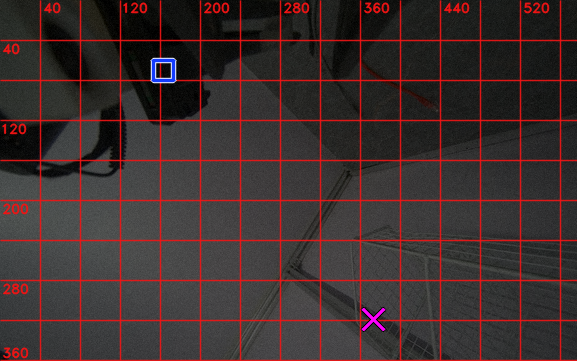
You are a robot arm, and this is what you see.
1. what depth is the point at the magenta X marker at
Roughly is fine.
0.37 metres
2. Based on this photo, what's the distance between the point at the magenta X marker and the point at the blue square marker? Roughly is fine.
0.44 metres
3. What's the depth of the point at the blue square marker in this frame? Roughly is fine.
0.12 metres
